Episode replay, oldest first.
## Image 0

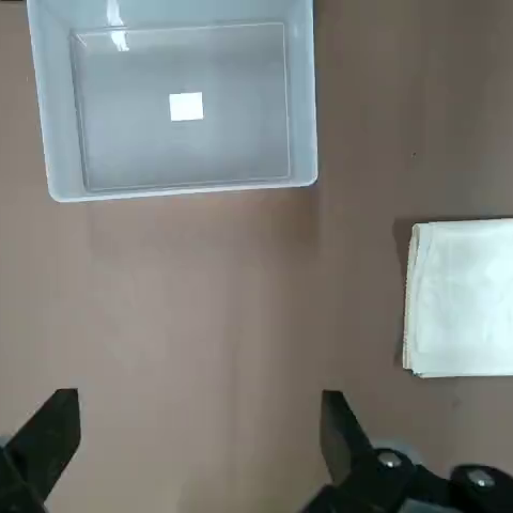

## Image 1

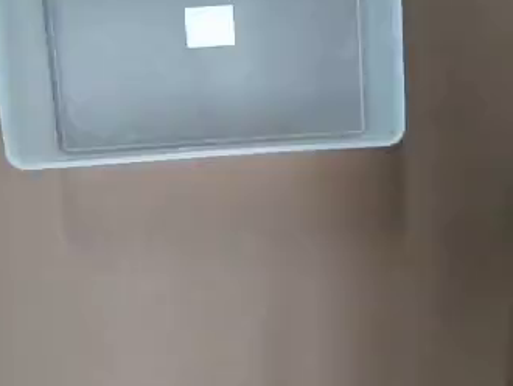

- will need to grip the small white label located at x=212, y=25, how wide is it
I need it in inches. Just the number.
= 1.8
